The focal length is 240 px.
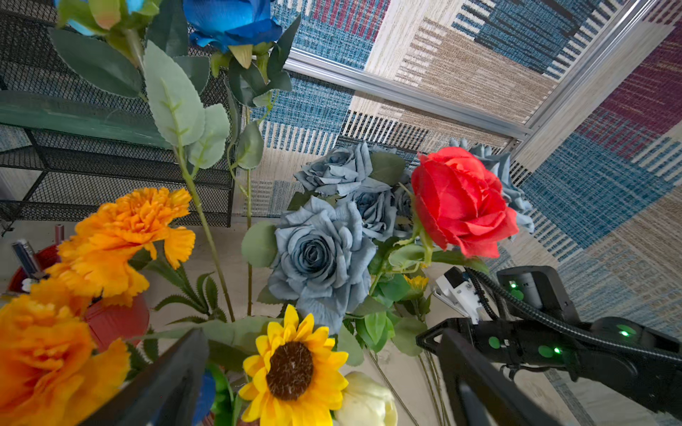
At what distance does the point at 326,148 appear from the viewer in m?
0.59

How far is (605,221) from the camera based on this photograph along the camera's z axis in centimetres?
56.5

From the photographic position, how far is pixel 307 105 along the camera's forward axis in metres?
0.50

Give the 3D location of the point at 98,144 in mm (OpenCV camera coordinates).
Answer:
(-420, -106, 432)

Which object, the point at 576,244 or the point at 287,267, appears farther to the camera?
the point at 576,244

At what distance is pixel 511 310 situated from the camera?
1.169ft

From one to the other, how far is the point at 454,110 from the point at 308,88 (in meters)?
0.36

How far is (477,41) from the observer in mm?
501

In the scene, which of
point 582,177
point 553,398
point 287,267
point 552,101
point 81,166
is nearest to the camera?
point 287,267

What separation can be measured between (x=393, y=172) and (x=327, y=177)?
0.08m

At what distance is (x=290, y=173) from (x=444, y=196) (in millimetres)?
480

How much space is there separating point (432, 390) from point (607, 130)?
0.69 m

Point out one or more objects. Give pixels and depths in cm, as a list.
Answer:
- sunflower (295, 368): 16.0 cm
- pale cream tulip (364, 402): 16.0 cm

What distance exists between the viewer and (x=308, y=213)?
0.658 ft

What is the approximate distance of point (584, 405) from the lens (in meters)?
0.57

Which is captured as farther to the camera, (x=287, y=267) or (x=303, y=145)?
(x=303, y=145)

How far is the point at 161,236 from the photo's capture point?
13.7cm

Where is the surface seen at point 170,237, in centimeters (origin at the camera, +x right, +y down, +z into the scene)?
(-9.7, 1.7, 14.5)
